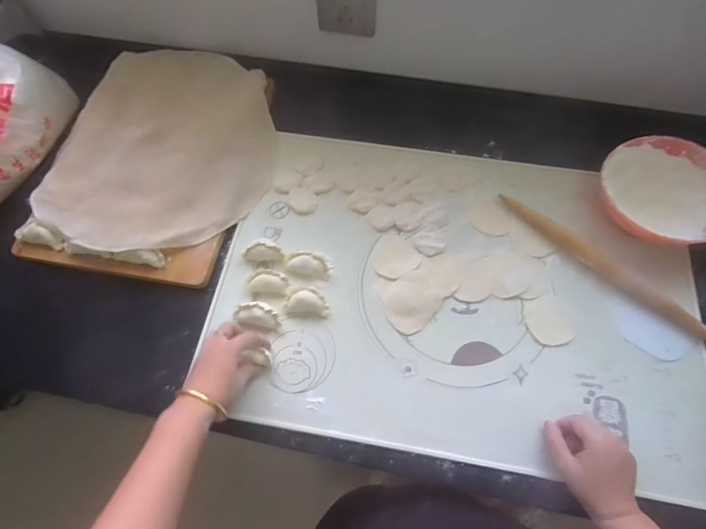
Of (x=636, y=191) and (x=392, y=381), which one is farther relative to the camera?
(x=636, y=191)

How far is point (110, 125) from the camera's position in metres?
0.61

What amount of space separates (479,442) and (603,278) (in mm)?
271

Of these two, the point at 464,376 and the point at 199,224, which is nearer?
the point at 464,376

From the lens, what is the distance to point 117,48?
0.69 m

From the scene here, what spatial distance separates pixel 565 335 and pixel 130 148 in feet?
2.20

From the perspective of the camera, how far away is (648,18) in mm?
541

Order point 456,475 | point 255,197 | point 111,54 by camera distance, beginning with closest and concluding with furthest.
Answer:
point 456,475 < point 255,197 < point 111,54

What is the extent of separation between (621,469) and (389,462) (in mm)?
244

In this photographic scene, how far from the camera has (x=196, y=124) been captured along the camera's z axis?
24.39 inches

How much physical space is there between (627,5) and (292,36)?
491 millimetres

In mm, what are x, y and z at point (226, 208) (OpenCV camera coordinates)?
(-187, -83, 579)

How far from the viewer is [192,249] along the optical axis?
0.55m

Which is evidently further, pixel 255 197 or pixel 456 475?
pixel 255 197

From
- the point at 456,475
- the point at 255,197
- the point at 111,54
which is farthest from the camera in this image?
the point at 111,54

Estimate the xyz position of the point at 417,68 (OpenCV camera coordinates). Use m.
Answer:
(0.115, -0.349, 0.695)

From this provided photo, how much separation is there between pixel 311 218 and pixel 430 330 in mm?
238

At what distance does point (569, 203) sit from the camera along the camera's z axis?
22.20 inches

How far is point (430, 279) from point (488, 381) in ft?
0.49

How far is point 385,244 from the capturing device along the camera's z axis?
22.06 inches

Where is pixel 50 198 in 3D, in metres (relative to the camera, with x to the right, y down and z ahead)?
(-0.432, -0.094, 0.558)

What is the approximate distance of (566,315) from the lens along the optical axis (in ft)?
1.68

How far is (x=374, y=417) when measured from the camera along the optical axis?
18.79 inches
